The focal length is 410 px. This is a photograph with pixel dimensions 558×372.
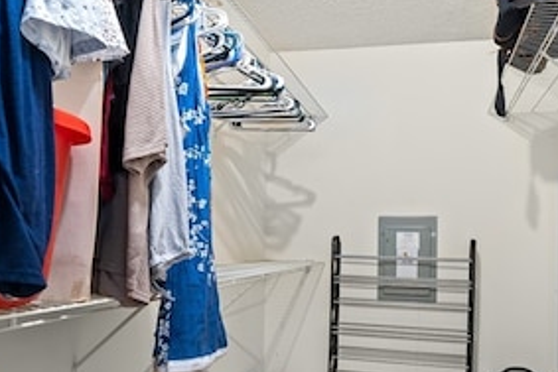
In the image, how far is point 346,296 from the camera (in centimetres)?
228

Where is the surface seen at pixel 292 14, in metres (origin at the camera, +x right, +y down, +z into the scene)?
(0.12, -0.83, 2.20)

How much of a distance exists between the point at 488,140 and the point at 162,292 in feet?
6.12

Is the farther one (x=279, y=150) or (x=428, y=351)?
(x=279, y=150)

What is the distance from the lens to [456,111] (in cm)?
218

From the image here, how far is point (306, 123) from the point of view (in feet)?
7.46

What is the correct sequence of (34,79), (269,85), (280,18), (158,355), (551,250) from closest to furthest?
(34,79) → (158,355) → (269,85) → (551,250) → (280,18)

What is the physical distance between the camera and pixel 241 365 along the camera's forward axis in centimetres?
219

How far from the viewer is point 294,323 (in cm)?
237

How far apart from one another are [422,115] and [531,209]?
783mm

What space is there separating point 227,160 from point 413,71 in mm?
1133

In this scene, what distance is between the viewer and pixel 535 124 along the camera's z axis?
6.60 ft

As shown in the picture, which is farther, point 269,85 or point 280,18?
point 280,18

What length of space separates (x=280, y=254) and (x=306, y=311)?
1.24ft

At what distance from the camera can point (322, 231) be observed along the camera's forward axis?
240cm

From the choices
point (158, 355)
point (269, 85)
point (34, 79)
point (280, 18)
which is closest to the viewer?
point (34, 79)

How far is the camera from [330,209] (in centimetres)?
240

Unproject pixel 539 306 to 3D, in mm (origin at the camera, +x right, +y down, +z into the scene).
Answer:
(1379, 630, 1875)

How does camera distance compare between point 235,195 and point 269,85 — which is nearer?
point 269,85

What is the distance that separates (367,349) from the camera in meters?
2.17

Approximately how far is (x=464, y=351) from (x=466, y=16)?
1707mm

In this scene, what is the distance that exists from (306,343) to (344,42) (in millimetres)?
1738

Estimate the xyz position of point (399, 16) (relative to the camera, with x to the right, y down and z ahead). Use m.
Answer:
(0.63, -0.82, 2.08)
